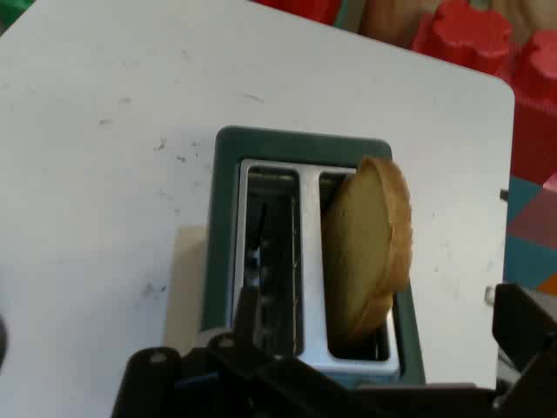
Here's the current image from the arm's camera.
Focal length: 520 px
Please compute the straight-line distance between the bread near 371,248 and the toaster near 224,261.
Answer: ~0.086 metres
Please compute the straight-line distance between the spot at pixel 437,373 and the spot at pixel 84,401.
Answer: ~0.284 metres
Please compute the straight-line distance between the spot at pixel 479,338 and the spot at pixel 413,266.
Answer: ~0.084 metres
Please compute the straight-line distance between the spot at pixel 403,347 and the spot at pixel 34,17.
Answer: ~0.565 metres
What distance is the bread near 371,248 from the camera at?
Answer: ~0.294 metres
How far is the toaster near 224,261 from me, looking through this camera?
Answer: ~0.312 metres
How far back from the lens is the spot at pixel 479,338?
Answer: ~0.471 metres
